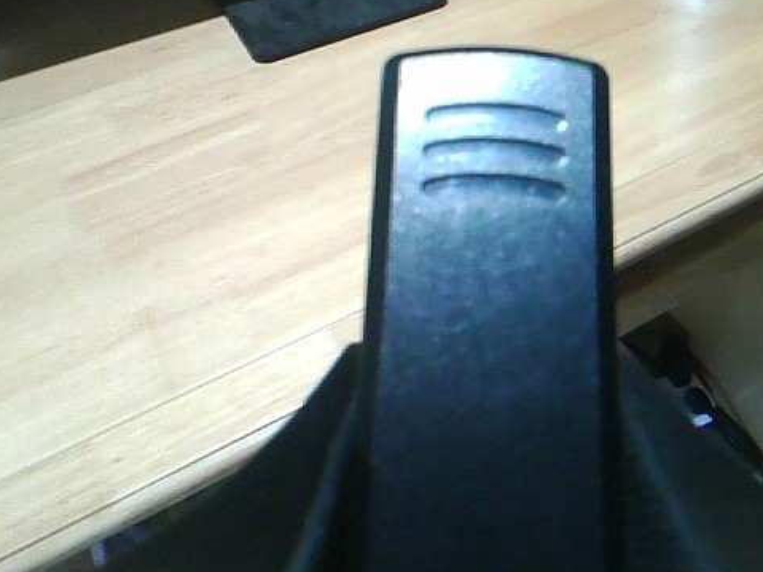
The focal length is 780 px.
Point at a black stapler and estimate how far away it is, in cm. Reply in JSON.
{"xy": [489, 250], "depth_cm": 9.9}
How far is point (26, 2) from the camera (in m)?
0.702
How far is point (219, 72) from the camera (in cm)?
61.4
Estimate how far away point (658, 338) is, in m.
1.263
